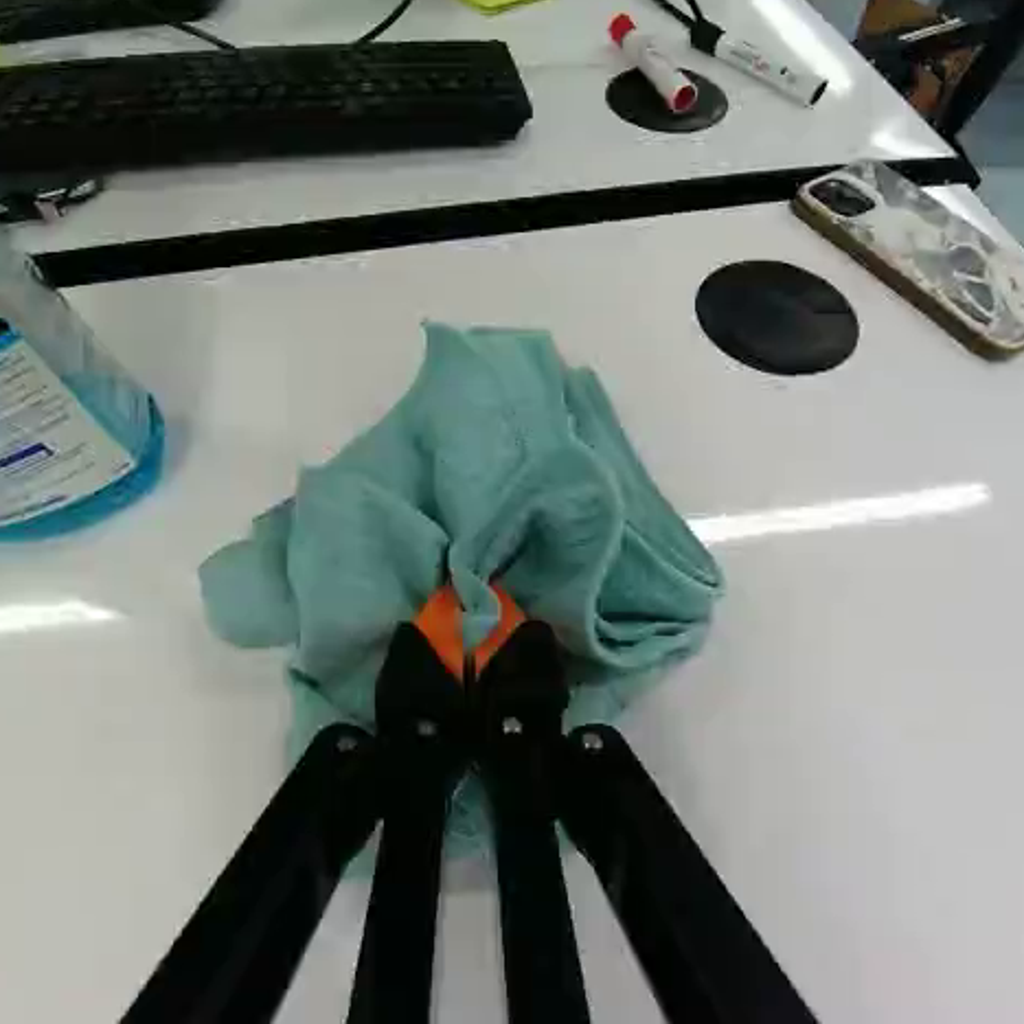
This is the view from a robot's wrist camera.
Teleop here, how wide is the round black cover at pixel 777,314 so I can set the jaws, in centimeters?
9.1
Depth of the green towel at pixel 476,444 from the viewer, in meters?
0.162
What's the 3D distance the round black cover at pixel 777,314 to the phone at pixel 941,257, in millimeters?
113
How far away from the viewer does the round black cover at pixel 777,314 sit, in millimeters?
299
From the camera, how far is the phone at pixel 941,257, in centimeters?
30.7
